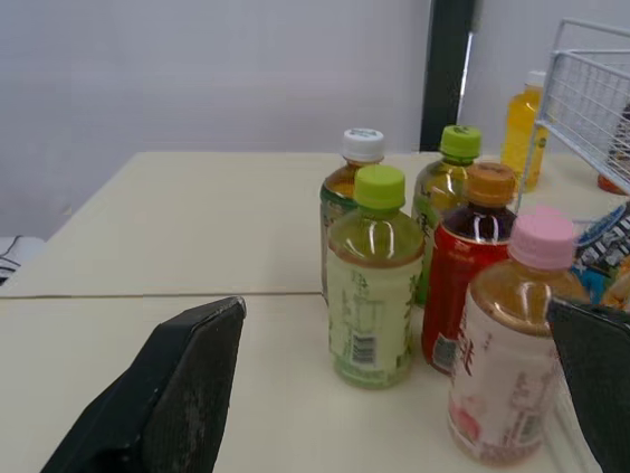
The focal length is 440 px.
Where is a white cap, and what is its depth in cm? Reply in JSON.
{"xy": [363, 144], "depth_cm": 30.9}
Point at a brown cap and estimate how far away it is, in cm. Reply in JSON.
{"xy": [489, 187], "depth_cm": 27.2}
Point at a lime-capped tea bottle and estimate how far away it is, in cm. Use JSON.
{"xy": [375, 245], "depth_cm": 26.4}
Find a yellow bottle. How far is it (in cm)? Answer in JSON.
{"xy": [525, 105], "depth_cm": 56.4}
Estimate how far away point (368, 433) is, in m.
0.296
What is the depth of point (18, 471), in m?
0.265
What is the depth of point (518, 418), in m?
0.248
